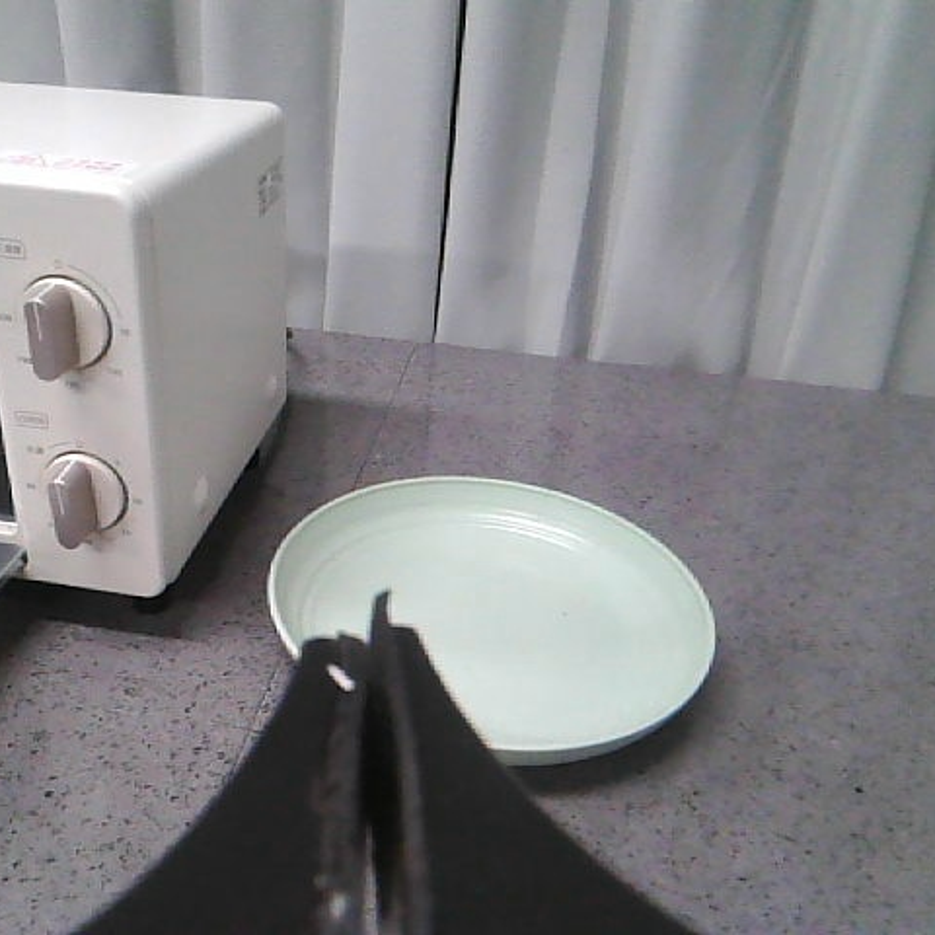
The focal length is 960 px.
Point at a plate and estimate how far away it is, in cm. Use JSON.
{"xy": [565, 628], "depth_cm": 44.2}
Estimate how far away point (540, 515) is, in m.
0.502
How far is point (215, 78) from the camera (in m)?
0.718
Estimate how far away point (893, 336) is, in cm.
69.0
